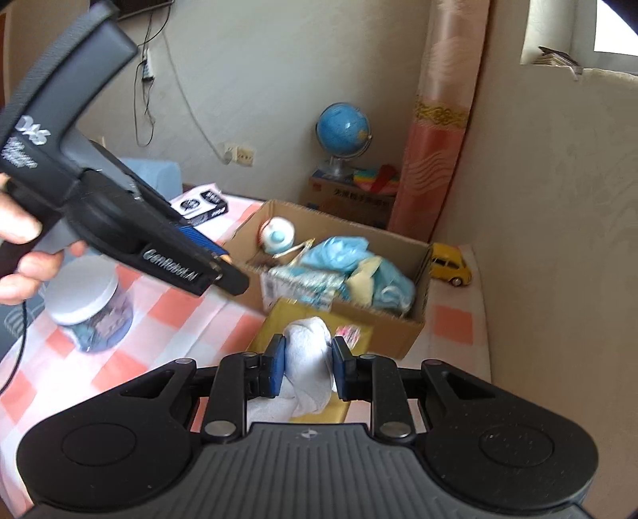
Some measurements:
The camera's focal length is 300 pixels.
Checking: how far is the surface at <109, 109> from my camera right now? (Unit: m) Number only.
1.32
Checking: how far is the surface at <312, 71> from my camera right now? (Unit: m) Number only.
1.01
Checking: how far is the surface at <294, 183> from my camera right now? (Unit: m) Number only.
1.36
Checking: how far is the surface at <150, 78> from my camera right now? (Unit: m) Number only.
1.13
